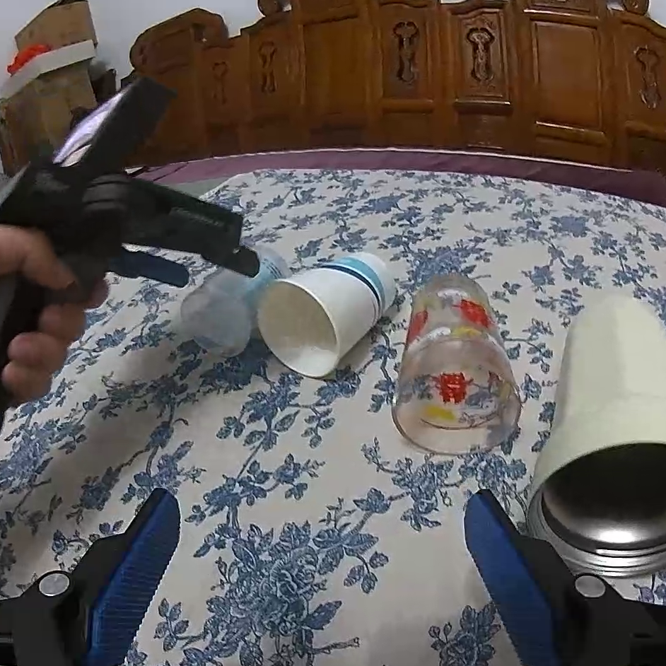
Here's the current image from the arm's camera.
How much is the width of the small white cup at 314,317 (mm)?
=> 59
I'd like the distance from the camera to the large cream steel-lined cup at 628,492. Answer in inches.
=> 6.6
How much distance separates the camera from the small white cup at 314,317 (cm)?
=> 27.1
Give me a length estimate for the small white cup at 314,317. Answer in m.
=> 0.099
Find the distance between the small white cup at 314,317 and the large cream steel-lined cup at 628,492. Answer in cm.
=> 20.7
